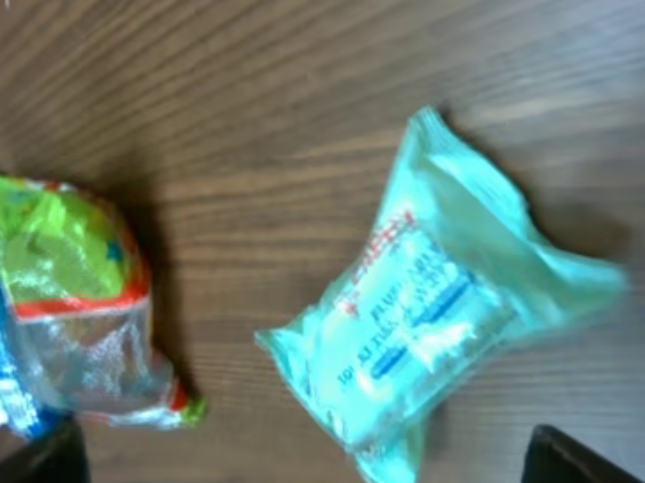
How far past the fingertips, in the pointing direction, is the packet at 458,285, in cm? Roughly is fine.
8 cm.

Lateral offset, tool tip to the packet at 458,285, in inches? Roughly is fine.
Right 2 in.

